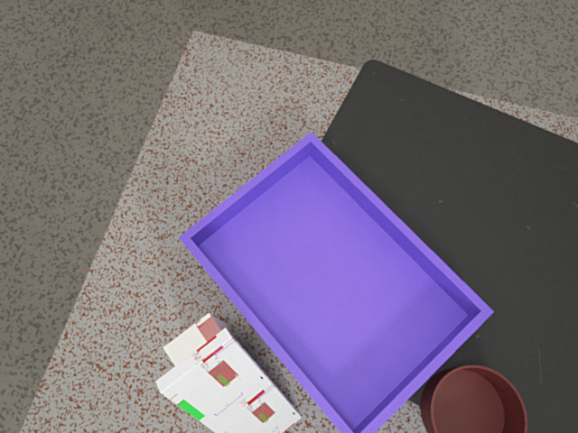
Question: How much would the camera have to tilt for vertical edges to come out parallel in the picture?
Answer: 71°.

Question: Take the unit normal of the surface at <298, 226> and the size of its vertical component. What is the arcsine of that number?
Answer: 90°.

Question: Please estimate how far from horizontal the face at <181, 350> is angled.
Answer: 0°.

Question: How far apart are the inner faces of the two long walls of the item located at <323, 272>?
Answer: 15.1 cm.

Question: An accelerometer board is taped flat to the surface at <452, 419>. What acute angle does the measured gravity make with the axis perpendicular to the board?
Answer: 0°.

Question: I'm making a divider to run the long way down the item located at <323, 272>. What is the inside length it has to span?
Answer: 22.3 cm.

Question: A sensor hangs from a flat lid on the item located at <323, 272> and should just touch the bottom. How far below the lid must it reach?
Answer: 3.2 cm.

